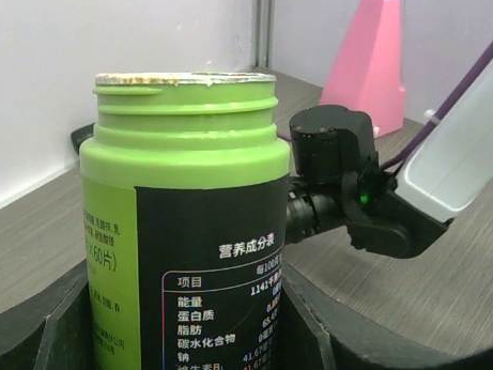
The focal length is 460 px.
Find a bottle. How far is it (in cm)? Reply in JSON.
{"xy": [184, 156], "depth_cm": 9.2}
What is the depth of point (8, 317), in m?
0.094
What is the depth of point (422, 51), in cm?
68.9
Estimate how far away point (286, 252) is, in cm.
53.7
